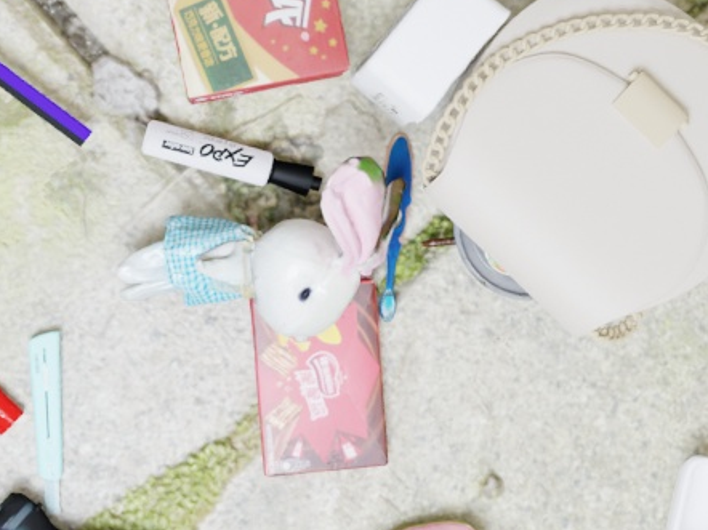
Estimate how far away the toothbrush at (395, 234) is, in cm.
104.5
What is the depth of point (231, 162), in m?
1.01
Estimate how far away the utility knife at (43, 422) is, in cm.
101.9
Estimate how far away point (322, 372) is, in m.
1.03
